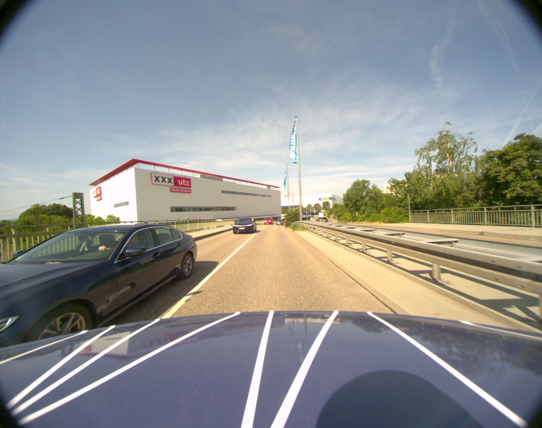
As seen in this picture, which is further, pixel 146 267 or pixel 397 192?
pixel 397 192

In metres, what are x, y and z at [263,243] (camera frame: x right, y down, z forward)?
(-0.48, 1.63, 11.20)

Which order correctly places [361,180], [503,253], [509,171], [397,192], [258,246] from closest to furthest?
1. [503,253]
2. [258,246]
3. [509,171]
4. [397,192]
5. [361,180]

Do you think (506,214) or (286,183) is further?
(286,183)

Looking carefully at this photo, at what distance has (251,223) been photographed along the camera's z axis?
17.8m

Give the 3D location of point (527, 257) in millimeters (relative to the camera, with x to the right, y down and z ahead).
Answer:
(7731, 1269, 5763)

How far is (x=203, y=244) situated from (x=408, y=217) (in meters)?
22.3

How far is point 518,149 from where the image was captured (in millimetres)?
11055

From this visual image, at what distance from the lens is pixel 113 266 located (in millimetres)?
2829

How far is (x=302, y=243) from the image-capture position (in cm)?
1086

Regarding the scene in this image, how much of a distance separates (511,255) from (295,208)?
74.9 ft

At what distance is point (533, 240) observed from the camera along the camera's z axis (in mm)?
7844

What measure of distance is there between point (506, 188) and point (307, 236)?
12.6 meters

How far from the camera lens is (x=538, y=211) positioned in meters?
10.5

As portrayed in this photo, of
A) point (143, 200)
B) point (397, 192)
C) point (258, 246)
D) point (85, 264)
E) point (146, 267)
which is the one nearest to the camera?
point (146, 267)

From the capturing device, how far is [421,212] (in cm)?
2126

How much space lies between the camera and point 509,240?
8648 mm

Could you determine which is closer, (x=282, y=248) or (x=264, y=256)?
(x=264, y=256)

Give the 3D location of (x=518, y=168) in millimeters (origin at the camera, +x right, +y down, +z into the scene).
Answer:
(14296, -2783, 11024)

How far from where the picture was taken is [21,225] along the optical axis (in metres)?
35.9

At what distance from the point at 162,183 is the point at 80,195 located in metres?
78.6

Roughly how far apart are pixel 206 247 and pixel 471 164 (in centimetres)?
2124

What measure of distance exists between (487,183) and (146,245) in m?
19.3
